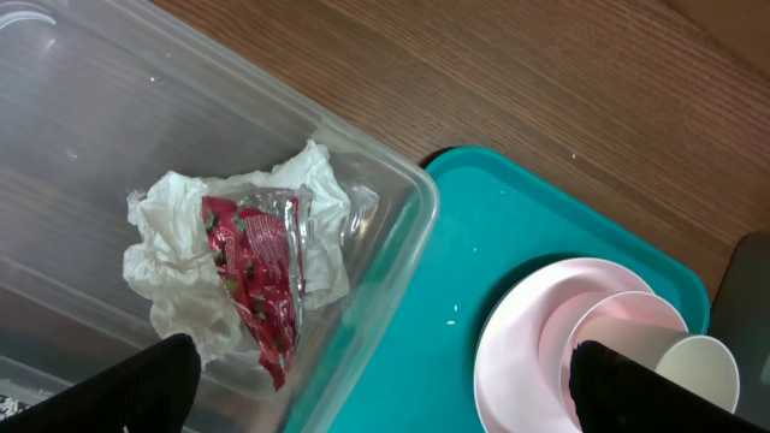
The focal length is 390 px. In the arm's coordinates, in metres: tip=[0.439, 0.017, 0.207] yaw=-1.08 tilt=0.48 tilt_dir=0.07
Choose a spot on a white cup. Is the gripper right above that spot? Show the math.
White cup: pixel (691, 359)
Spot straight below the gripper: (331, 259)
Error right in the picture: about 0.233 m
Error up in the picture: about -0.062 m
Picture right, in the arm's axes = (cos(yaw), sin(yaw)) = (cos(-1.08), sin(-1.08)) = (0.471, -0.882)
Picture up, in the arm's axes = (-sin(yaw), cos(yaw)) = (0.882, 0.471)
Move = error right * picture right + error up * picture up = 0.233 * (0.471, -0.882) + (-0.062) * (0.882, 0.471) = (0.055, -0.235) m
Target = tip + move = (0.439, 0.017) + (0.055, -0.235) = (0.494, -0.218) m
Distance to move = sqrt(0.055^2 + (-0.235)^2) = 0.241 m
Lined up (within 0.02 m)? 0.241 >= 0.02, so no
